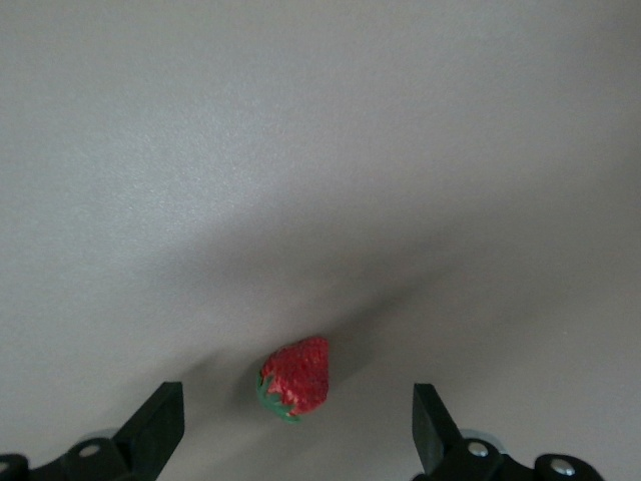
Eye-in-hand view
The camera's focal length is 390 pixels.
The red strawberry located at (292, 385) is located 0.5 cm from the end effector's fingertips.
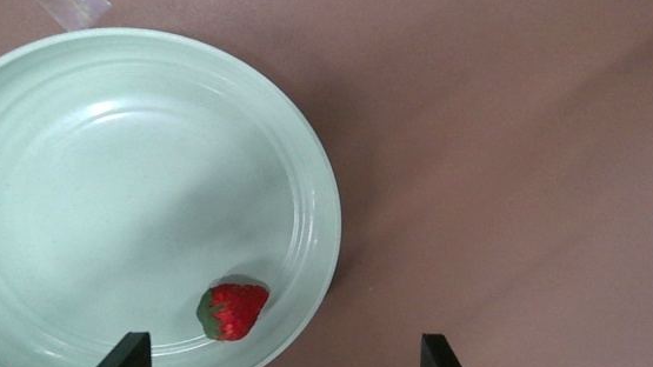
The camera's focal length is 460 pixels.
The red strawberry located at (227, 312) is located 8.5 cm from the end effector's fingertips.
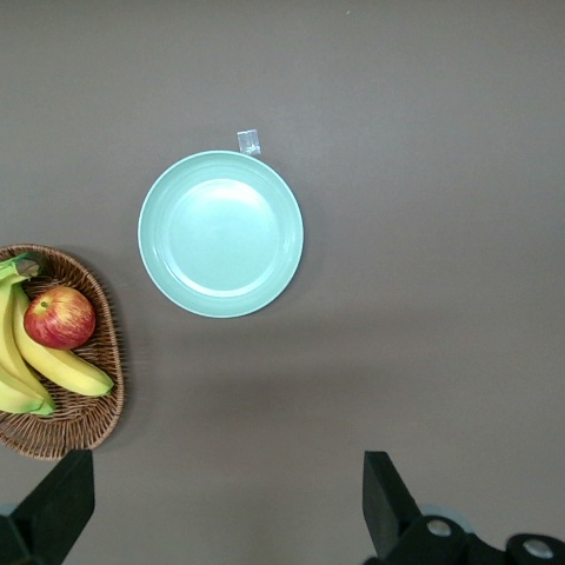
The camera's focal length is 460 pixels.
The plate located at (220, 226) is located 41.6 cm from the end effector's fingertips.
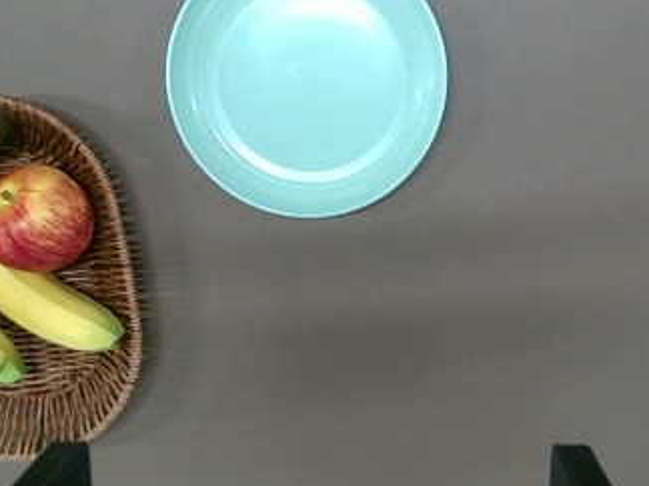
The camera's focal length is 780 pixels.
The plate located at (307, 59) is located 41.7 cm from the end effector's fingertips.
